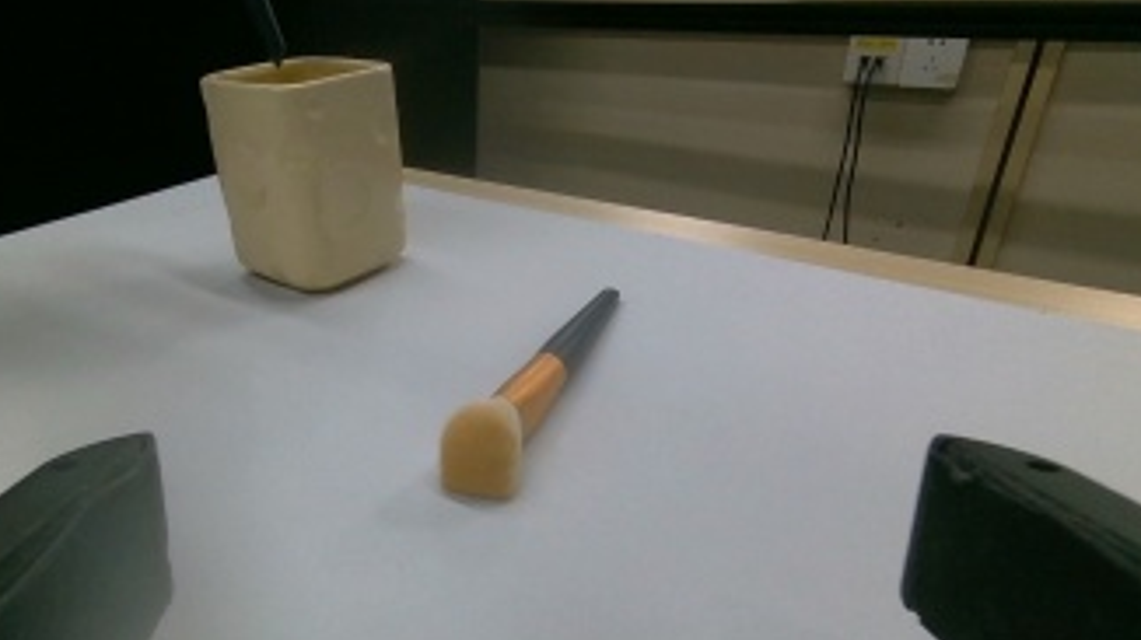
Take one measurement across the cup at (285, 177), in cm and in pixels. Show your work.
Real span ≈ 9.8 cm
Edges: (222, 188), (401, 158)
Span in pixels = sqrt((401 - 222)^2 + (188 - 158)^2) = 181 px
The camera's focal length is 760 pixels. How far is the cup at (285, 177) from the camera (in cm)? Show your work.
Distance from the camera = focal length * real span / span in pixels = 760 * 9.8 / 181 = 41.1 cm
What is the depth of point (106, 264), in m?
0.48
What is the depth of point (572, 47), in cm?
154.6
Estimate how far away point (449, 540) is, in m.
0.24
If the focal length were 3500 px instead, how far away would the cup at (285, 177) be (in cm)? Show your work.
Distance from the camera = focal length * real span / span in pixels = 3500 * 9.8 / 181 = 189.5 cm
